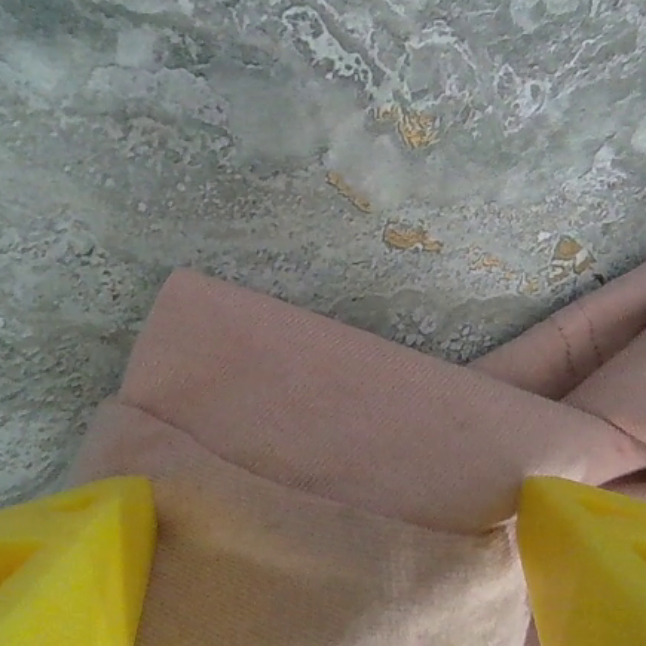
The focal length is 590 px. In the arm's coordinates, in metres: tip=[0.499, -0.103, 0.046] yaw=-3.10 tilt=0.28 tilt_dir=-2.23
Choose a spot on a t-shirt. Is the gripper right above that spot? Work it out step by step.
T-shirt: at (336, 423)
Where the gripper would land: (336, 509)
Gap right in the picture: about 0.001 m
Gap up in the picture: about 0.012 m
Picture right, in the arm's axes = (cos(yaw), sin(yaw)) = (cos(-3.10), sin(-3.10)) = (-0.999, -0.042)
Picture up, in the arm's axes = (-sin(yaw), cos(yaw)) = (0.042, -0.999)
Move = gap right * picture right + gap up * picture up = 0.001 * (-0.999, -0.042) + 0.012 * (0.042, -0.999) = (0.000, -0.012) m
Goal = tip + move = (0.499, -0.103) + (0.000, -0.012) = (0.499, -0.115) m
Distance to move = sqrt(0.000^2 + (-0.012)^2) = 0.012 m
Lined up (within 0.02 m)? 0.012 < 0.02, so yes
